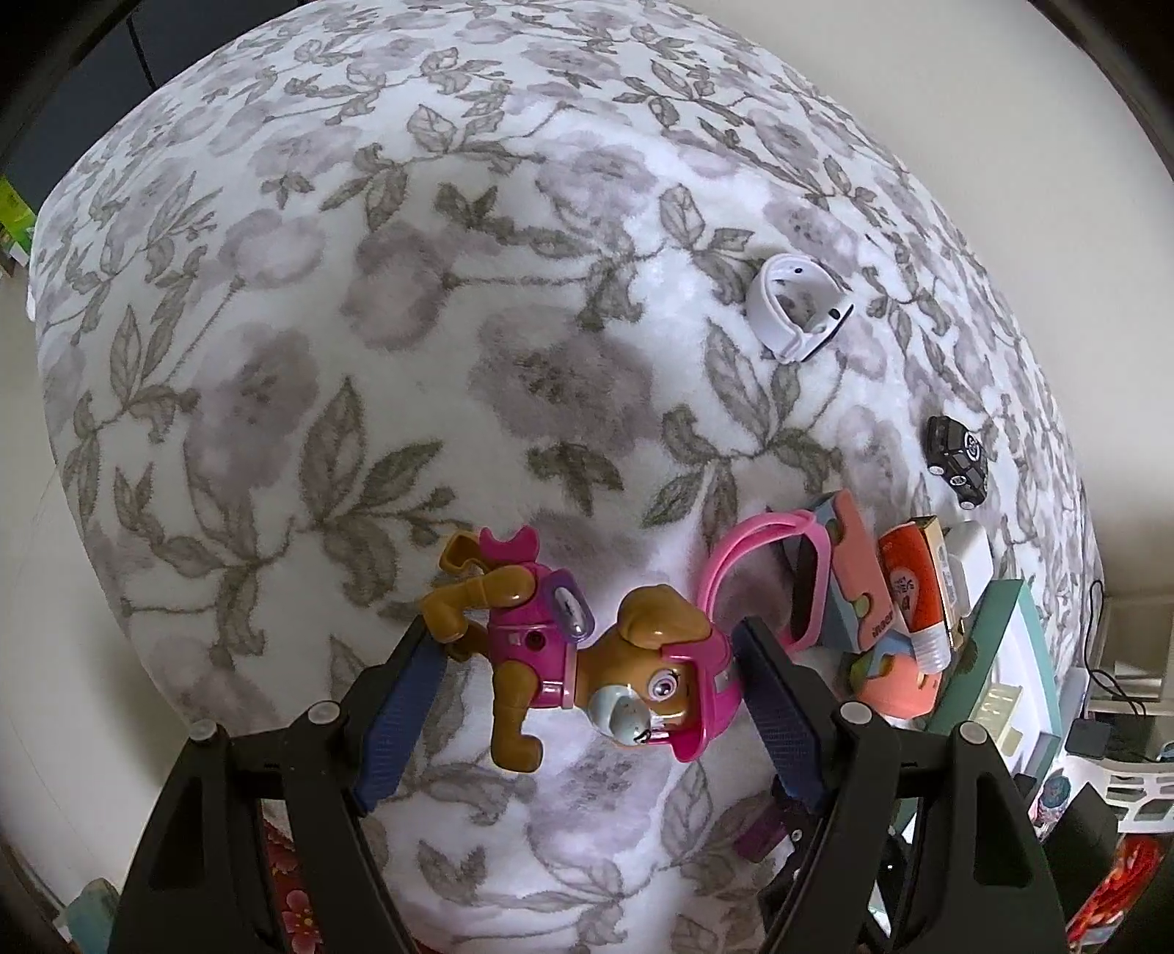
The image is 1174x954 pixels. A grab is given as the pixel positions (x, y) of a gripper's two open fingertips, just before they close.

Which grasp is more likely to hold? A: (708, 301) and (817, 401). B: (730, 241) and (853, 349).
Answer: B

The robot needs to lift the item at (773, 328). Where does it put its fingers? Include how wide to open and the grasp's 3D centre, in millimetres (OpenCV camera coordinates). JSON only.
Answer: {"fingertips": [[739, 258], [839, 347]], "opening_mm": 67, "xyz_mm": [101, -99, 189]}

